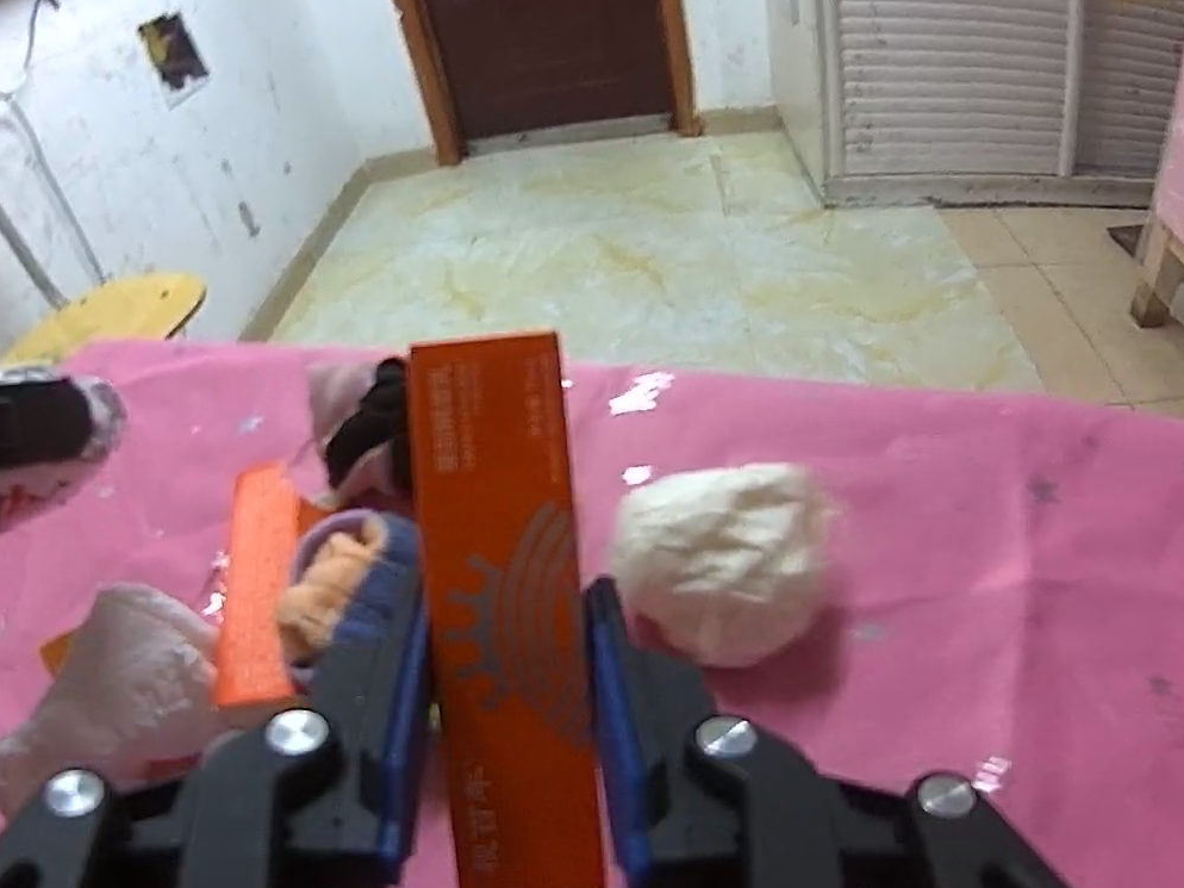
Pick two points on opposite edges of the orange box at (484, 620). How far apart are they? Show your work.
Physical span ≈ 2.2 cm
Endpoints: (431, 625), (580, 612)
Span in the image = √((580 − 431)² + (625 − 612)²) = 150 px
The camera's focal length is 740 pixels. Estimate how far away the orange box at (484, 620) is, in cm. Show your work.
Depth = focal length × physical span ÷ span in the image = 740 × 2.2 ÷ 150 = 10.9 cm
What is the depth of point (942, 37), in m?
1.36
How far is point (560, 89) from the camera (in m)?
2.26
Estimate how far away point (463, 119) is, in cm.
238.1
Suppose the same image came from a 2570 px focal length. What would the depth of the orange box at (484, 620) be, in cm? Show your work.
Depth = focal length × physical span ÷ span in the image = 2570 × 2.2 ÷ 150 = 37.7 cm
